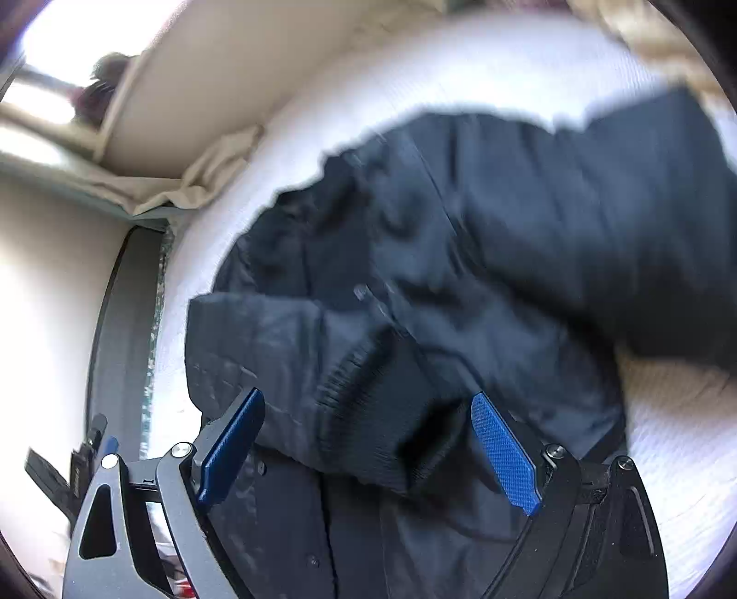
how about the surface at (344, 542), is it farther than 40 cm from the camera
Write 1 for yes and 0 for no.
0

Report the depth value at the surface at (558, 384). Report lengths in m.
0.115 m

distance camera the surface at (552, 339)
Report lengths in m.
0.121 m

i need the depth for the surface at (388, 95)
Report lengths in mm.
325 mm

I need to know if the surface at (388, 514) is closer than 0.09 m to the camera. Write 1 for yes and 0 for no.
0

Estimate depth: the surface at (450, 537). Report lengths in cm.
12.2 cm

